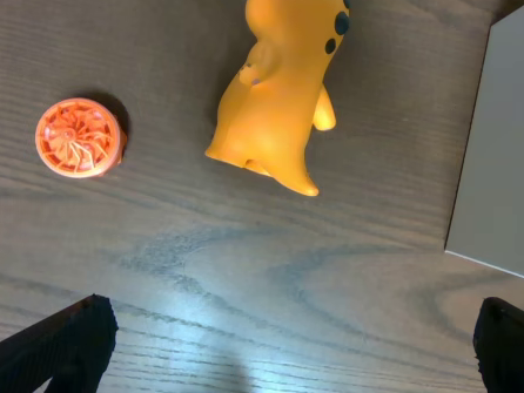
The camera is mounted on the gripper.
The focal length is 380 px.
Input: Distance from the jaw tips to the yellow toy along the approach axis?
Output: approx. 5.7in
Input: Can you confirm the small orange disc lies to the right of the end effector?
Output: no
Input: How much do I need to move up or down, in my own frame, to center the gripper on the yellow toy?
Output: 0.6in up
